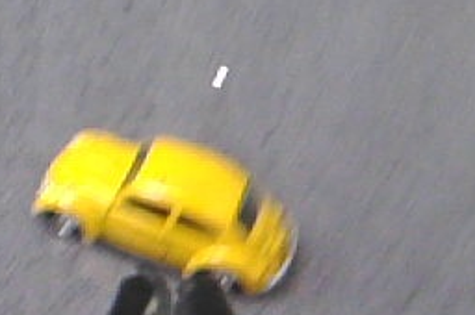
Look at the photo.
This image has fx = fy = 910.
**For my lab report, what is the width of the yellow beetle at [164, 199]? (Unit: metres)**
0.050 metres

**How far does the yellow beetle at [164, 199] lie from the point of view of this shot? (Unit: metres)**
0.362 metres

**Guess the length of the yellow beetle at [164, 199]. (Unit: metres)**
0.109 metres

